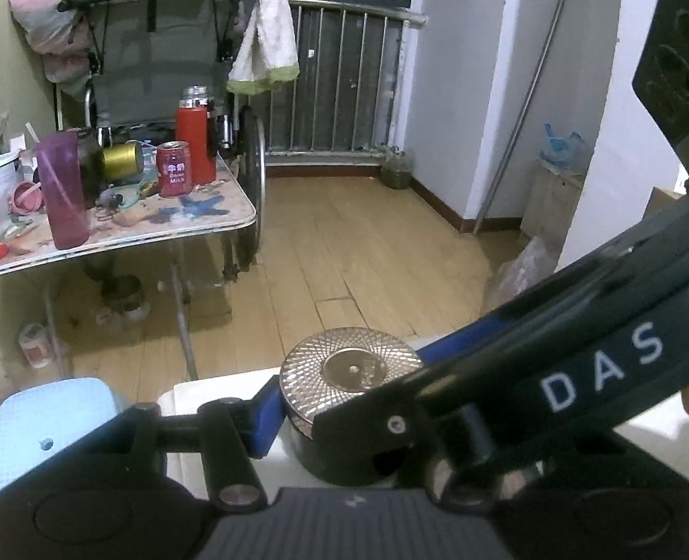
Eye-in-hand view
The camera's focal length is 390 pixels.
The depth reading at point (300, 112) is 2.012 m.
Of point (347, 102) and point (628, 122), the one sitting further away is point (347, 102).
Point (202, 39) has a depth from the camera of 0.885 m.
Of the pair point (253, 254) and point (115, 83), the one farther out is point (253, 254).
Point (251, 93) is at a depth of 0.989 m.
